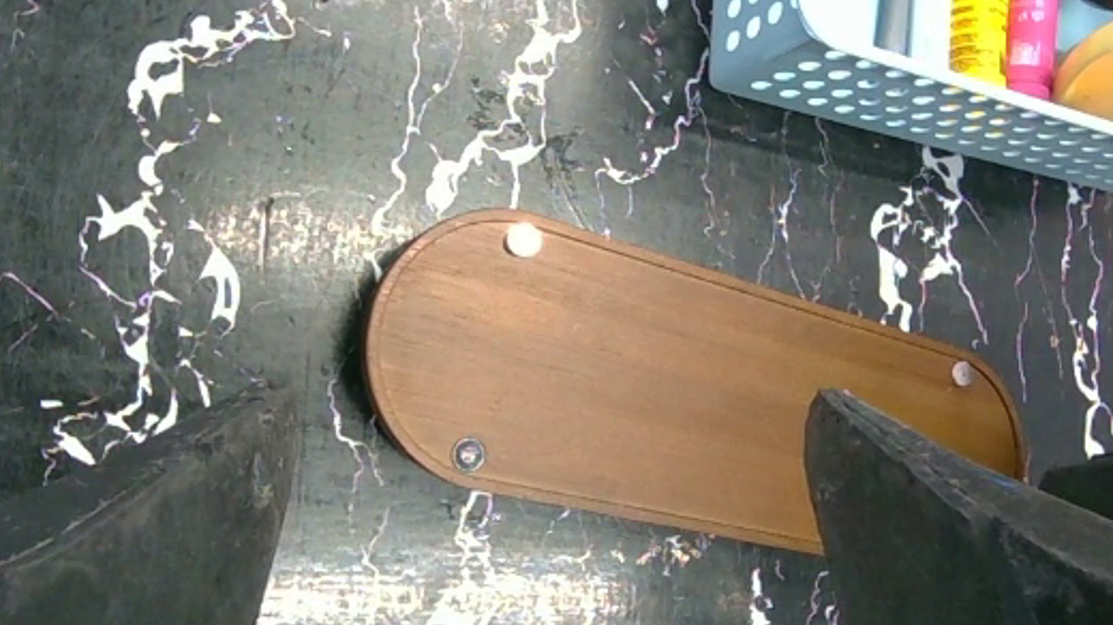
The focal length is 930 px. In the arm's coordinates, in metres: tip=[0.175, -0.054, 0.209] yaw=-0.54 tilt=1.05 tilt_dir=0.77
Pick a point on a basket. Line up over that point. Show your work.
Basket: at (795, 56)
Where the gripper would land: (324, 403)
Error right in the image ≈ 0.160 m
Error up in the image ≈ 0.131 m
Image right, in the arm's axes = (cos(yaw), sin(yaw)) = (cos(-0.54), sin(-0.54)) = (0.858, -0.514)
Image up, in the arm's axes = (-sin(yaw), cos(yaw)) = (0.514, 0.858)
Move = error right × image right + error up × image up = 0.160 × (0.858, -0.514) + 0.131 × (0.514, 0.858) = (0.205, 0.030) m
Goal = tip + move = (0.175, -0.054) + (0.205, 0.030) = (0.380, -0.024) m
Length of the move = √(0.205² + 0.030²) = 0.207 m
Already lined up (within 0.02 m)? 0.207 ≥ 0.02, so no
